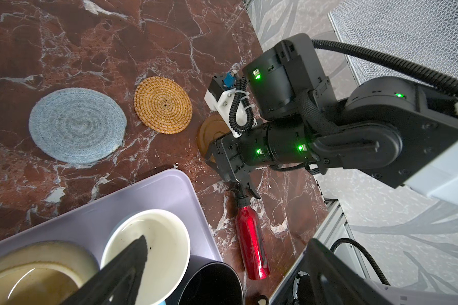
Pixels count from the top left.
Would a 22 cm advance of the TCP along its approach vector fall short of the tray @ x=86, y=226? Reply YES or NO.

NO

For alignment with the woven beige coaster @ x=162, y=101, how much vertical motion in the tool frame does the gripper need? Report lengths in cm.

1.9 up

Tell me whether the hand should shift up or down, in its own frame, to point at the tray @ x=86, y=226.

down

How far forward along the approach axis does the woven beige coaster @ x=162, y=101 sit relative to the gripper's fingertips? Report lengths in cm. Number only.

26.7

